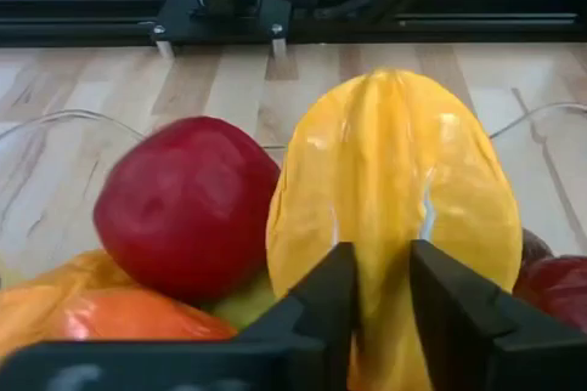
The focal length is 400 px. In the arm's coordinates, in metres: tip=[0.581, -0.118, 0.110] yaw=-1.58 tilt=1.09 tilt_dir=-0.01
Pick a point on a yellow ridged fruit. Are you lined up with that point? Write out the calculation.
Yellow ridged fruit: at (391, 198)
Where the gripper would land if lowered vertically: (385, 258)
Error right in the image ≈ 0.001 m
Error up in the image ≈ 0.004 m
Image right, in the arm's axes = (cos(yaw), sin(yaw)) = (cos(-1.58), sin(-1.58)) = (-0.009, -1.000)
Image up, in the arm's axes = (-sin(yaw), cos(yaw)) = (1.000, -0.009)
Move = error right × image right + error up × image up = 0.001 × (-0.009, -1.000) + 0.004 × (1.000, -0.009) = (0.004, -0.001) m
Goal = tip + move = (0.581, -0.118) + (0.004, -0.001) = (0.585, -0.119) m
Distance to move = √(0.004² + (-0.001)²) = 0.004 m
Lined up (within 0.02 m)? 0.004 < 0.02, so yes
